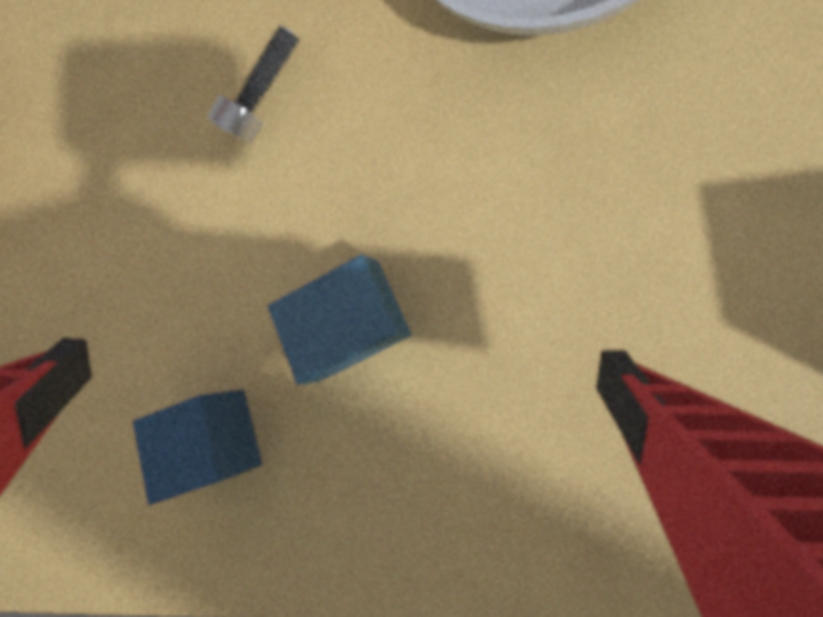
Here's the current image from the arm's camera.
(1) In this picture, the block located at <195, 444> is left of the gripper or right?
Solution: left
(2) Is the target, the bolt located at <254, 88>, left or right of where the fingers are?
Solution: left
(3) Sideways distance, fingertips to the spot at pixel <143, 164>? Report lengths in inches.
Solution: 3.7 in left
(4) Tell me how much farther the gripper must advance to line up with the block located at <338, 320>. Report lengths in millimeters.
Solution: 60 mm
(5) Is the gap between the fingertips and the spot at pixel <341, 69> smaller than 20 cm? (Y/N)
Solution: Y
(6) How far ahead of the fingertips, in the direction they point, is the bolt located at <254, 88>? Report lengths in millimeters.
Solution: 117 mm
